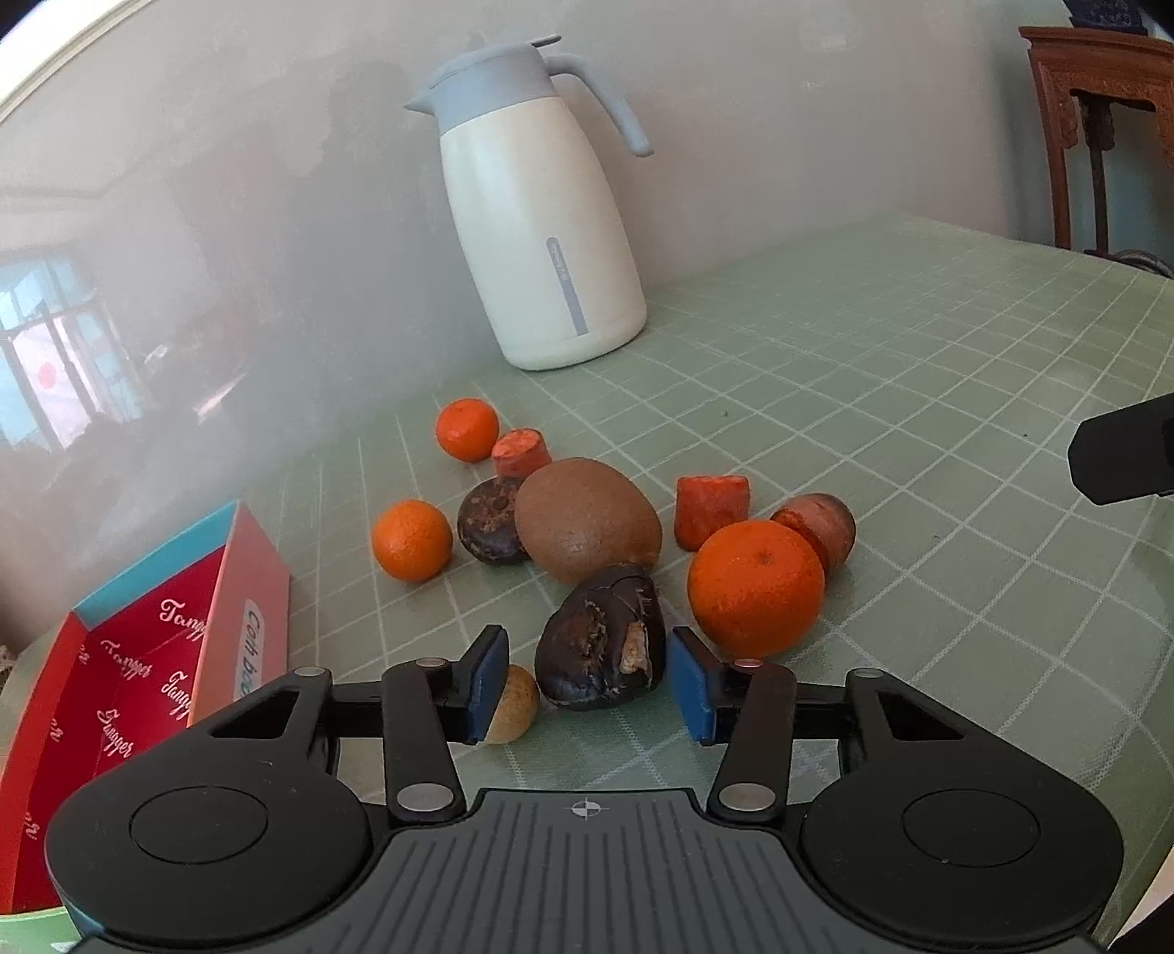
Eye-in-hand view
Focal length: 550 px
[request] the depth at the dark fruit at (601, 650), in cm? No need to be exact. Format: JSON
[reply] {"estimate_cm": 15}
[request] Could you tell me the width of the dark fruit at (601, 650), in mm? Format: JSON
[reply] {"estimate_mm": 40}
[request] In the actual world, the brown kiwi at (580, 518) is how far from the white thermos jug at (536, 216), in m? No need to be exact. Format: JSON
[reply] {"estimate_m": 0.27}
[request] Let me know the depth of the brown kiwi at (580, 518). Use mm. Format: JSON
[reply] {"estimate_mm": 193}
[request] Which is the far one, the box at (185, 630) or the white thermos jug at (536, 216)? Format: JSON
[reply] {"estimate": "white thermos jug"}
